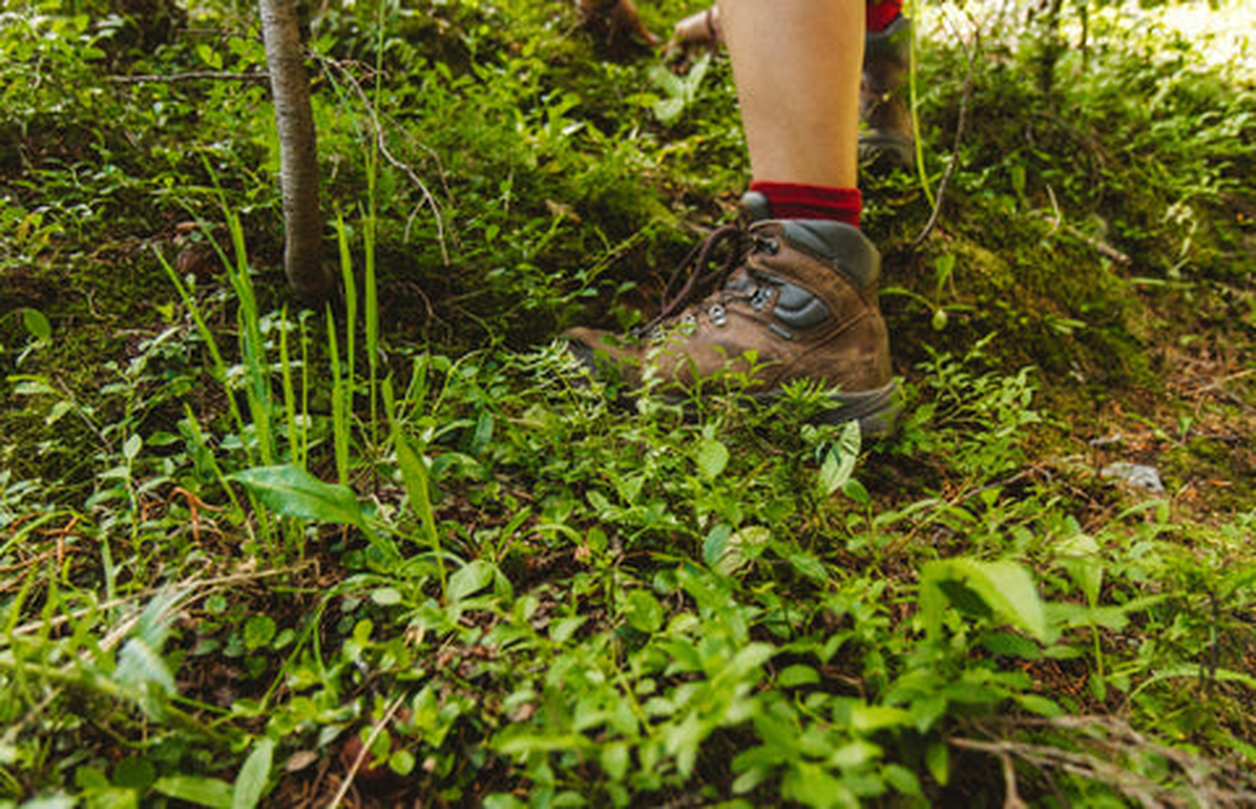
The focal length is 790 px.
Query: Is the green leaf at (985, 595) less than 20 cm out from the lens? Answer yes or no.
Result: No
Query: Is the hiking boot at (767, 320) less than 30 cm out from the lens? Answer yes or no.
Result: No
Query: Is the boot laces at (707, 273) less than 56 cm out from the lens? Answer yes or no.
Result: No
